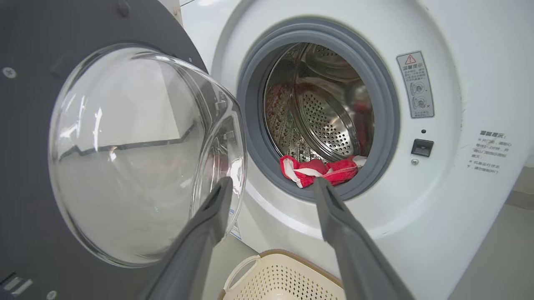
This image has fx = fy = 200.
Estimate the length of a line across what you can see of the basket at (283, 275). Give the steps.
True size ~ 23.3 cm
Edge pixels: (229, 275), (331, 275)
Size in pixels = 331 - 229 = 102 px
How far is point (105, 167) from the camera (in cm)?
19.1
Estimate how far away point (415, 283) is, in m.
0.333
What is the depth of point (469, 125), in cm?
21.3
